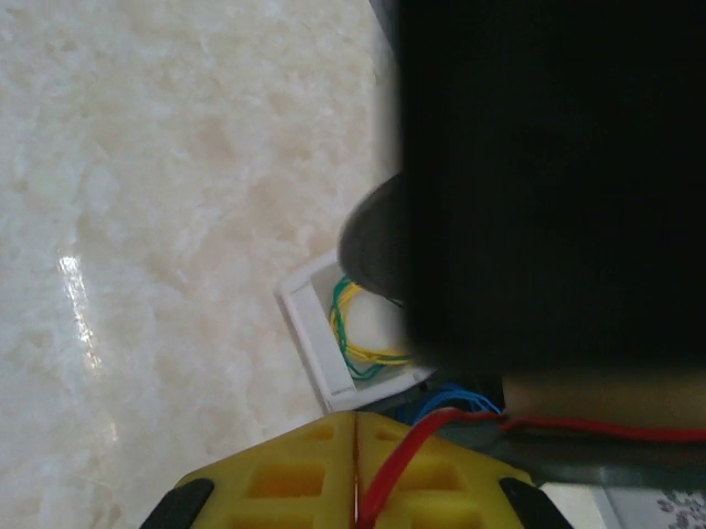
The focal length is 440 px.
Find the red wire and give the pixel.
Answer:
[601,428]

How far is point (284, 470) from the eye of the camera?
0.071 metres

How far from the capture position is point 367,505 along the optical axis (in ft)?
0.190

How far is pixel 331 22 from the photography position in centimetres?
54.4

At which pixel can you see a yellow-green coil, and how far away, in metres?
(351,332), 0.407 metres

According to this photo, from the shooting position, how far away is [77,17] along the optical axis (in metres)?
0.401

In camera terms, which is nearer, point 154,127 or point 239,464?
point 239,464

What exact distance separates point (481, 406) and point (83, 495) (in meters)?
0.317

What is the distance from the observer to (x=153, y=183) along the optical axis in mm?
379

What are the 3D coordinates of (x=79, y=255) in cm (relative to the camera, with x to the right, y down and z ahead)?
(-21.3, -1.1, 33.5)

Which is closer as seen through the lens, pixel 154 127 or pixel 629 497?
pixel 154 127

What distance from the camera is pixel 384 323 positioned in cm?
42.6

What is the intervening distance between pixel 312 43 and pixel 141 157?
0.849 ft

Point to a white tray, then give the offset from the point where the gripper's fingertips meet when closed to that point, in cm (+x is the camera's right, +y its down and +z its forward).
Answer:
(311, 351), offset (-3.5, 3.2, 26.2)

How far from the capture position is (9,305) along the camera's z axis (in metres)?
0.305

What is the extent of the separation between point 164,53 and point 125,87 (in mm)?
60

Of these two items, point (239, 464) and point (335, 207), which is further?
point (335, 207)

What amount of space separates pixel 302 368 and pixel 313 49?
375 millimetres

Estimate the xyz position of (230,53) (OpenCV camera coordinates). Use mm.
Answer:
(-132, -231, 461)

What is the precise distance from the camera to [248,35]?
480mm
